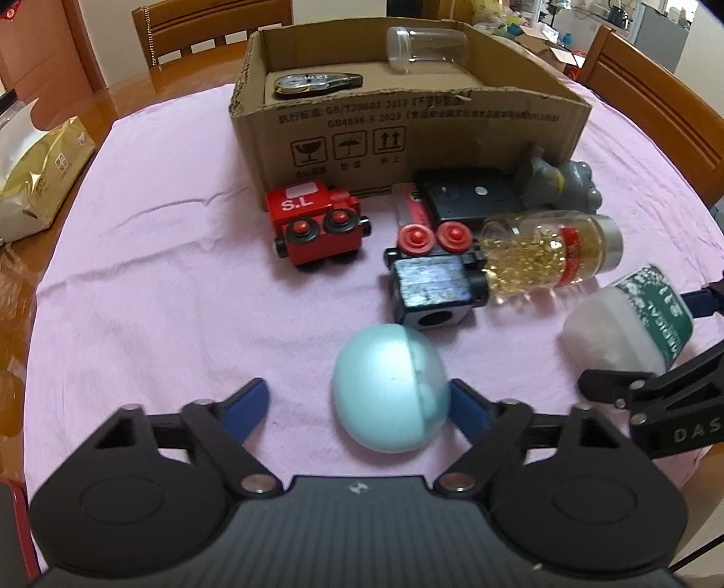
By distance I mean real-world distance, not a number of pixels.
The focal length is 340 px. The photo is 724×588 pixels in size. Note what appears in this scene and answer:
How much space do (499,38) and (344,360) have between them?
75.4 cm

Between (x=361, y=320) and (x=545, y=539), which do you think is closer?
(x=545, y=539)

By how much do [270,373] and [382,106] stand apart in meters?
0.152

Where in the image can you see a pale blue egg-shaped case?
(391, 388)

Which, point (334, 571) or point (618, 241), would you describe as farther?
point (618, 241)

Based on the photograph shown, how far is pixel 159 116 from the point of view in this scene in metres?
0.298

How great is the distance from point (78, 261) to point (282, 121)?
194 mm

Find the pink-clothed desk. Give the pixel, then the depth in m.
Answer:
(136, 270), 0.189 m

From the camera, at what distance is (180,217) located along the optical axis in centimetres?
21.1

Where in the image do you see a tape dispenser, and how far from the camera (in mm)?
[316, 84], 264 mm

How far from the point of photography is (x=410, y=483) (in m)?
0.060

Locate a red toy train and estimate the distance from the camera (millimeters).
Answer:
(316, 225), 170 millimeters

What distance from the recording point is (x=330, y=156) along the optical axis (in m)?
0.184

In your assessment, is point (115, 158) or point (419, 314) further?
point (115, 158)

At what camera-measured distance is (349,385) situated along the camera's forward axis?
13.9 cm

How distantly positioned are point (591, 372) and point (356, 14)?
2258 millimetres

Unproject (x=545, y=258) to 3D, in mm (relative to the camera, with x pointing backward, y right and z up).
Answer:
(-151, 95, 23)

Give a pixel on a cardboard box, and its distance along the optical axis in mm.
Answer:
(408,140), 185 mm

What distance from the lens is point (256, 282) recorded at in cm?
18.4

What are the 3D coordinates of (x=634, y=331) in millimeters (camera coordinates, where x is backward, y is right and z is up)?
(-125, 137, -13)

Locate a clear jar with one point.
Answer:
[425, 48]

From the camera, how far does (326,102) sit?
15.2cm

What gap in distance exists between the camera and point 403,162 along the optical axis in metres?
0.199
